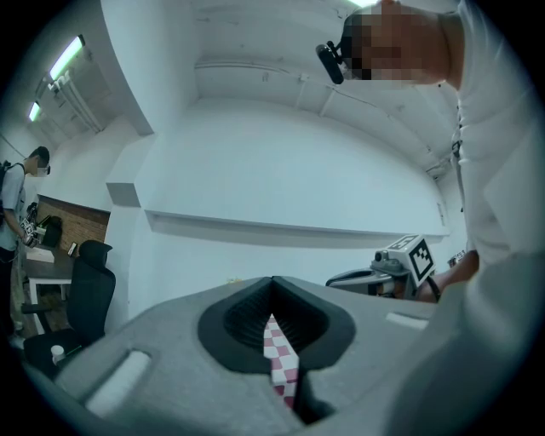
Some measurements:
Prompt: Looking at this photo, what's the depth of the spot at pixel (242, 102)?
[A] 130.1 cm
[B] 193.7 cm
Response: A

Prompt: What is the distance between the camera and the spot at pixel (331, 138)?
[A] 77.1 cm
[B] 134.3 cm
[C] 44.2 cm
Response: B

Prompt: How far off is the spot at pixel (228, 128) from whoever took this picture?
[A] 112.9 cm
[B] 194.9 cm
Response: A

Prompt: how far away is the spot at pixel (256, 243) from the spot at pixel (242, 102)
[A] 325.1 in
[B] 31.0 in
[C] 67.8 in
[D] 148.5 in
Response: C

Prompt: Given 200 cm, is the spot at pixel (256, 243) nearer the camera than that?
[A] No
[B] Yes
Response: B

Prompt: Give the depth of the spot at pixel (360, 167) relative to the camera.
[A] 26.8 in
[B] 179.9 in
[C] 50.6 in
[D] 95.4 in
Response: C

